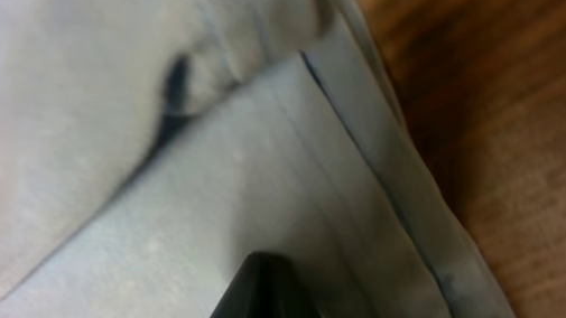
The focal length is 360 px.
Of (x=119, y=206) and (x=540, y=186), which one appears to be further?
(x=119, y=206)

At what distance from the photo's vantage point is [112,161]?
10.1 centimetres

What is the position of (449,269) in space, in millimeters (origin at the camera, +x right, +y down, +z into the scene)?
(38, 25, 85)

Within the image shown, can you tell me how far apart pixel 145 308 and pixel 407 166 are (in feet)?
0.299

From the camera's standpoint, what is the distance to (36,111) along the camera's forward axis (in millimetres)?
103

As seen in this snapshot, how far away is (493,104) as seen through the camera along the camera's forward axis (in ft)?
0.236

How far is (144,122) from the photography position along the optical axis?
93 mm

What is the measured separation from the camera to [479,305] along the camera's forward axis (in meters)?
0.087

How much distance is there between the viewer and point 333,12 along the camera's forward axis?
0.073 m

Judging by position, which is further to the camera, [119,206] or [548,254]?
[119,206]

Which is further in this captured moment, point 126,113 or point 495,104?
point 126,113

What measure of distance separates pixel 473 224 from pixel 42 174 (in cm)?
12.1

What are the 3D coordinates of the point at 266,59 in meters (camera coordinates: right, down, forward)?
(-0.004, -0.022, 0.079)

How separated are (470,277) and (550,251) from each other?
0.66 inches

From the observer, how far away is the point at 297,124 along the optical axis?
0.081 m

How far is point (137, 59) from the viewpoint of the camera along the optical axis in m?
0.087

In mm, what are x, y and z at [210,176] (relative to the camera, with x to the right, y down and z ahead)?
(-19, 4, 93)

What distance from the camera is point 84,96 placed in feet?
0.315

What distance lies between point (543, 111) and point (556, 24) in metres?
0.016

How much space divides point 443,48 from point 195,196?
2.66 inches
